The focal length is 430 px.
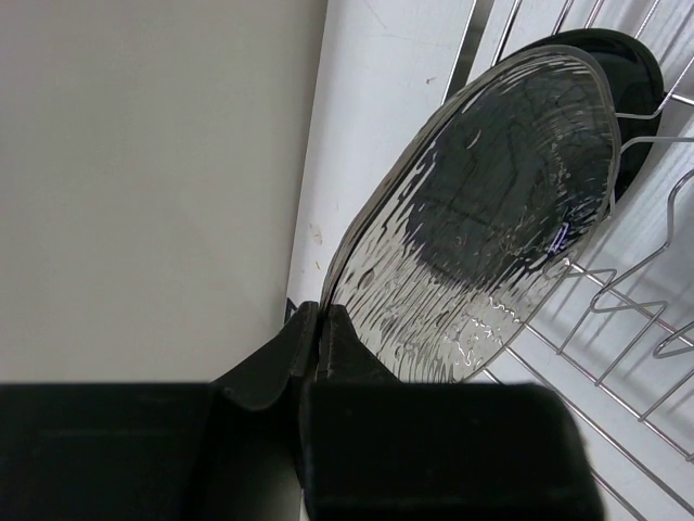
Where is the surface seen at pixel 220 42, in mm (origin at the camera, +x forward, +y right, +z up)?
(419, -117, 220)

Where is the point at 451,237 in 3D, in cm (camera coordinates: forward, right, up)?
(17.1, 4.5, 1.1)

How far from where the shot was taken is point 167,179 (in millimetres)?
470

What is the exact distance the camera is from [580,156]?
18.6 cm

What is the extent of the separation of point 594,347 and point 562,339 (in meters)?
0.024

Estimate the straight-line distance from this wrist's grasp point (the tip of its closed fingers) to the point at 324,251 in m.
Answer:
0.421

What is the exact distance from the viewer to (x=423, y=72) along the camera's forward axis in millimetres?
367

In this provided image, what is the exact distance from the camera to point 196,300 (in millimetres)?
600

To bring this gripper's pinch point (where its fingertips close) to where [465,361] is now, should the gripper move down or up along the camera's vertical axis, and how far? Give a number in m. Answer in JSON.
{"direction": "down", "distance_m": 0.036}

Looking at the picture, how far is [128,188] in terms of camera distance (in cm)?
45.0

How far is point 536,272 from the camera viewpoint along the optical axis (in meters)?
0.222

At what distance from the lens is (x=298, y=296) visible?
2.187 ft

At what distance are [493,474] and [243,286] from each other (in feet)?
2.051

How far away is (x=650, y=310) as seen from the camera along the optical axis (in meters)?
0.268

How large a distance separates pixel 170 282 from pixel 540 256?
1.540 ft

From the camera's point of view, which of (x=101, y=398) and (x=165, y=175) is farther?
(x=165, y=175)

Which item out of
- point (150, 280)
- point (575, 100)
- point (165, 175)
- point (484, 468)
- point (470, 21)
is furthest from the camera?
point (150, 280)

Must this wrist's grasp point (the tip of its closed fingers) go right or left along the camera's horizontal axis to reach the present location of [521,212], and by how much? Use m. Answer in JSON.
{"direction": "right", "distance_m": 0.086}

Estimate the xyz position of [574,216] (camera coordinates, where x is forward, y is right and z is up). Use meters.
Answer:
(0.210, 0.117, 0.024)

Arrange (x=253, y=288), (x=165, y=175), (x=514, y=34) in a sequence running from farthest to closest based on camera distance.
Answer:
(x=253, y=288) > (x=165, y=175) > (x=514, y=34)

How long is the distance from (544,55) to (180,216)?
0.447m

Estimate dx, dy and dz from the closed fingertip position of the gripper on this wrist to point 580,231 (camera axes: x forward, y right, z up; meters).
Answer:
(0.071, 0.131, 0.034)

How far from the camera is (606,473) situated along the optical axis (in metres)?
0.317

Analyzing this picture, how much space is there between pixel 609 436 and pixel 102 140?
50.3 centimetres

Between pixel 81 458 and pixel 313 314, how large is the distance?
0.322ft

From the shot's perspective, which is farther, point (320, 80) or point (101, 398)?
point (320, 80)

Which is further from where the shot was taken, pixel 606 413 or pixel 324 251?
pixel 324 251
